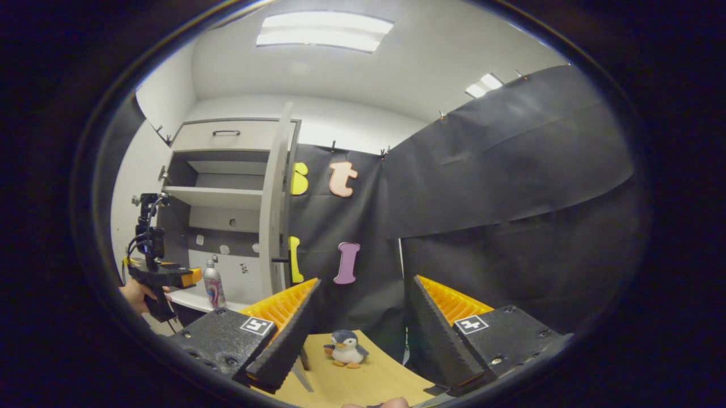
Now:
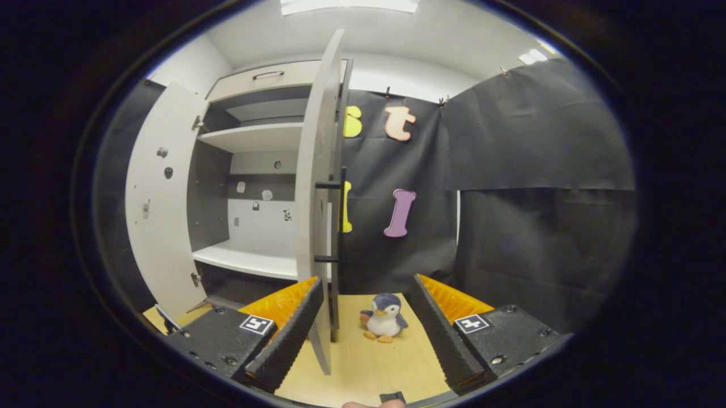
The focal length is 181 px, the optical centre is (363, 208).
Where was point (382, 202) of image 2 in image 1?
[329, 254]
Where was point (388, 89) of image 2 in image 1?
[333, 143]
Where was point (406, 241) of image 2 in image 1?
[356, 286]
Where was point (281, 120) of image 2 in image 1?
[235, 179]
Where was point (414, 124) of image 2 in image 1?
[356, 179]
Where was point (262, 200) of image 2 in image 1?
[220, 254]
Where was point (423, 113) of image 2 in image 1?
[366, 166]
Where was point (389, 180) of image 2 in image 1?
[335, 234]
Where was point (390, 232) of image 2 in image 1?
[339, 280]
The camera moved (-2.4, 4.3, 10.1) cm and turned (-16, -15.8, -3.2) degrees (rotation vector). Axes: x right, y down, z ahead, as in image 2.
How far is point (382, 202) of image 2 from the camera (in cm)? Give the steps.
Same point in image 1: (329, 254)
Lens distortion: too large to triangulate
Depth by eye ≈ 101.9 cm
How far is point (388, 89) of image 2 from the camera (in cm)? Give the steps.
Same point in image 1: (333, 143)
Lens distortion: too large to triangulate
Depth by eye ≈ 101.8 cm
